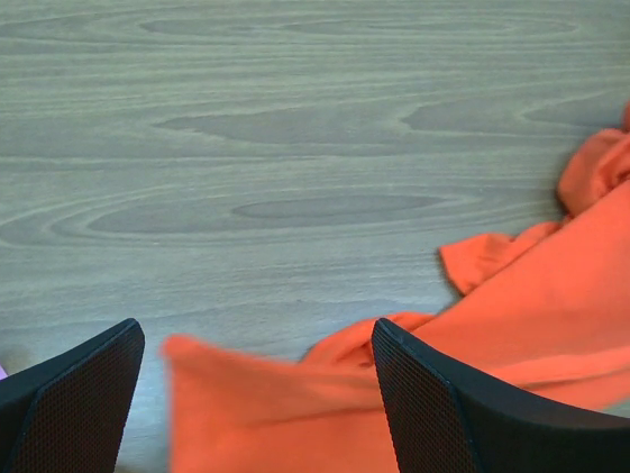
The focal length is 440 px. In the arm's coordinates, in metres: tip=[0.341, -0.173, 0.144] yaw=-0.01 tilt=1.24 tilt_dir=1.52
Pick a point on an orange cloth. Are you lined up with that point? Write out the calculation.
Orange cloth: at (282, 446)
Where the gripper would land if it went straight down: (238, 374)
Error right in the picture ≈ 0.025 m
Error up in the picture ≈ -0.039 m
Picture right, in the arm's axes = (cos(yaw), sin(yaw)) = (cos(-0.01), sin(-0.01)) = (1.000, -0.010)
Picture up, in the arm's axes = (-sin(yaw), cos(yaw)) = (0.010, 1.000)
Move = error right × picture right + error up × picture up = 0.025 × (1.000, -0.010) + (-0.039) × (0.010, 1.000) = (0.025, -0.039) m
Target = tip + move = (0.341, -0.173) + (0.025, -0.039) = (0.366, -0.212) m
Length of the move = √(0.025² + (-0.039)²) = 0.046 m
Lined up (within 0.02 m)? 0.046 ≥ 0.02, so no
